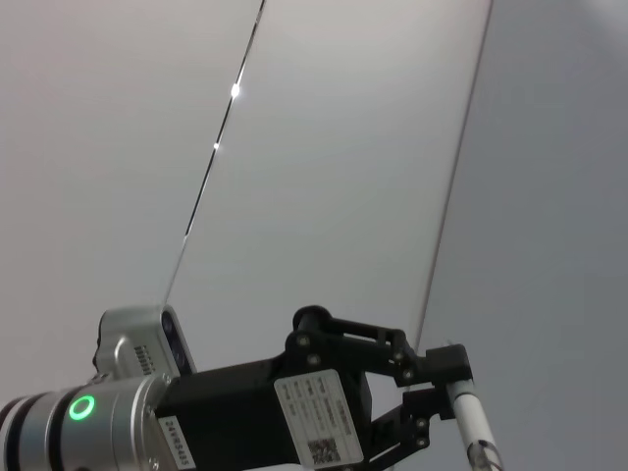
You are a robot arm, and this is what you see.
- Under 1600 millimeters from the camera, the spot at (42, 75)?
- yes
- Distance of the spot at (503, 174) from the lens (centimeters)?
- ~81.8 centimeters
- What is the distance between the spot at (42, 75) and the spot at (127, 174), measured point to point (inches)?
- ~5.9 inches
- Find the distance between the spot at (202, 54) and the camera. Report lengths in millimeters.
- ~794 millimeters
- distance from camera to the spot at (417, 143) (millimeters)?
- ~900 millimeters
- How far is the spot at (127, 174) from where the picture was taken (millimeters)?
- ~733 millimeters
